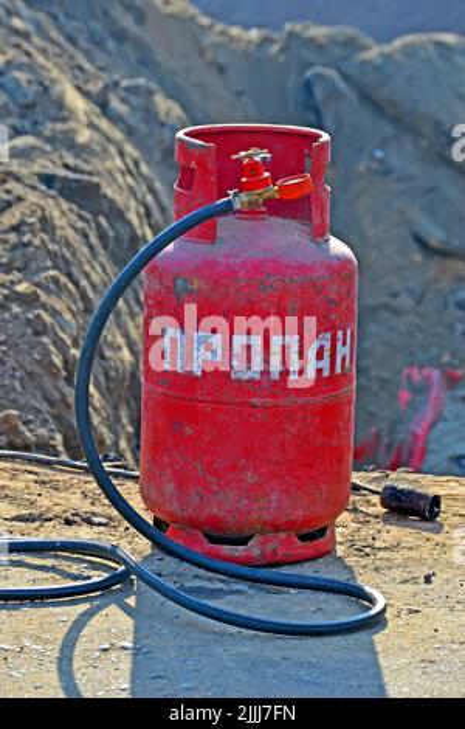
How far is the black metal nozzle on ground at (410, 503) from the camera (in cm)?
593.4
